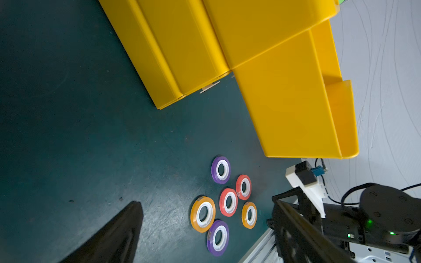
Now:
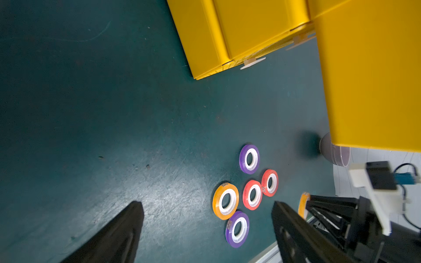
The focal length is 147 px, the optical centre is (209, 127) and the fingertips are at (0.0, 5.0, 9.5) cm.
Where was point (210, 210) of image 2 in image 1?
[189, 226]
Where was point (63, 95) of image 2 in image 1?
[24, 150]
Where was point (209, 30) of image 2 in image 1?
[162, 72]
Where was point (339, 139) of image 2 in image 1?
[268, 153]
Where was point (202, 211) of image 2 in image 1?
[181, 229]
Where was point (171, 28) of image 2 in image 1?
[130, 67]
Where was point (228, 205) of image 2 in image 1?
[205, 217]
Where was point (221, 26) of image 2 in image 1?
[171, 69]
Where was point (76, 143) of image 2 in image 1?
[42, 193]
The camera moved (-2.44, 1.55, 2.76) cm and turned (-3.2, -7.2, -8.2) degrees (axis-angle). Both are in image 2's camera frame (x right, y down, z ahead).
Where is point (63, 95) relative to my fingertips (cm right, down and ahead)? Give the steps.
In image 1: (24, 150)
Lens distortion: small, but non-square pixels can throw off triangulation
Estimated depth ≈ 13.3 cm
Right of the camera = (x − centre x) × depth ÷ focal length = (63 − 209) × 13.3 ÷ 147 = -13.2 cm
Down from the camera = (y − centre y) × depth ÷ focal length = (95 − 127) × 13.3 ÷ 147 = -2.9 cm
From the fingertips = (right, down, depth) − fingertips = (-13.2, -2.9, 13.3) − (0.0, 5.0, 9.5) = (-13.2, -7.9, 3.8) cm
Would the fingertips close on that exact spot? no
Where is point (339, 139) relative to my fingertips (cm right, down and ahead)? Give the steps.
In image 1: (268, 153)
Lens distortion: small
Corrected for the turn = (268, 153) rotated by (3.2, 7.2, 8.2) degrees = (286, 156)
Shift in x = 286 − 339 = -53 px
Pixels from centre = 286 − 209 = 77 px
Depth = (focal length × move right − pixels from centre × move ahead) ÷ shift = (147 × (-2.44) − 77 × 2.76) ÷ (-53) = (-358.68 − 212.52) ÷ (-53) = -571.2 ÷ (-53) = 10.8 cm
Right of the camera = (x − centre x) × depth ÷ focal length = (339 − 209) × 10.8 ÷ 147 = 9.6 cm
Down from the camera = (y − centre y) × depth ÷ focal length = (139 − 127) × 10.8 ÷ 147 = 0.9 cm
From the fingertips = (right, down, depth) − fingertips = (9.6, 0.9, 10.8) − (0.0, 5.0, 9.5) = (9.6, -4.1, 1.3) cm
Would the fingertips close on that exact spot? no
